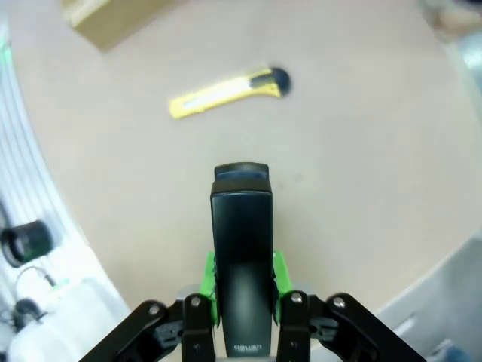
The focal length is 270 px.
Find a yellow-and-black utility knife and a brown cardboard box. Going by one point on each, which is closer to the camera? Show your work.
Yellow-and-black utility knife: at (272, 81), depth ≈ 30.1 cm
Brown cardboard box: at (104, 22), depth ≈ 25.6 cm
Depths: 25.6 < 30.1
Closer to the camera: brown cardboard box
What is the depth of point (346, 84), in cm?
31.0
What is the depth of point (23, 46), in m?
0.316
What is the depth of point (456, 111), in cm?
30.7
